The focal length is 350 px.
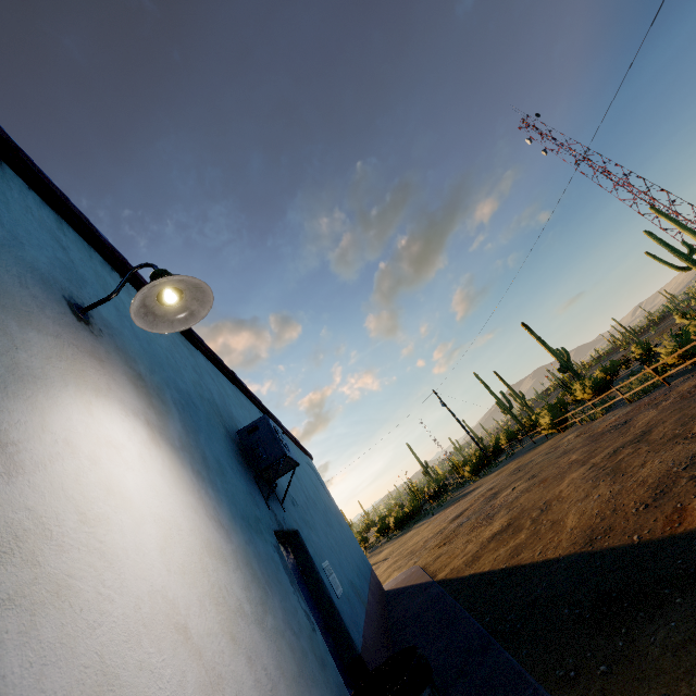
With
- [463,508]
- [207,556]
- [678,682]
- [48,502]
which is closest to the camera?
[48,502]

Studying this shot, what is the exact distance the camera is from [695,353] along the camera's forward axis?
1307 centimetres

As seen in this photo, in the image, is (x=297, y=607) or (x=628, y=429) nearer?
(x=297, y=607)

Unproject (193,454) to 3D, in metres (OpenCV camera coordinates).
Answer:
(-1.12, 0.77, 2.52)

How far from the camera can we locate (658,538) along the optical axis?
150 inches

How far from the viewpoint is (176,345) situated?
386cm

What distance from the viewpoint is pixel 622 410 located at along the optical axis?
47.8ft

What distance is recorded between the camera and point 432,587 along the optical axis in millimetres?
7824

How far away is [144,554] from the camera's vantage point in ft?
4.67

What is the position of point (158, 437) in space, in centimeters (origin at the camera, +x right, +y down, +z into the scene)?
(-117, 55, 214)

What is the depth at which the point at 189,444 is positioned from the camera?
2566 mm

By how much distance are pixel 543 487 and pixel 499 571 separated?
15.1 ft

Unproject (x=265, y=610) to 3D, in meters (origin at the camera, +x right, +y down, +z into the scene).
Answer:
(-0.52, 1.65, 2.19)

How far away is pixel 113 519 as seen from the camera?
1.37 metres

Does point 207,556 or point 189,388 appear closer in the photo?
point 207,556

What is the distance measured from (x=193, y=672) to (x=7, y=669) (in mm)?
746

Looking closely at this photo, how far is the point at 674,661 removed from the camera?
2346 mm

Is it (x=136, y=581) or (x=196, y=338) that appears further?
(x=196, y=338)

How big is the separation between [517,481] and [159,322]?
50.5 ft

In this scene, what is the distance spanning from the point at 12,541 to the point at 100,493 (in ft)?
1.44

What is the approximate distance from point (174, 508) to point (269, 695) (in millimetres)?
1007

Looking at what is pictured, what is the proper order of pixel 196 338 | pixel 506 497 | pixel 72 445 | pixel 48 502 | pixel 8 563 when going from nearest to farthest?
1. pixel 8 563
2. pixel 48 502
3. pixel 72 445
4. pixel 196 338
5. pixel 506 497

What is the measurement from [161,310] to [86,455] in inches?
38.1
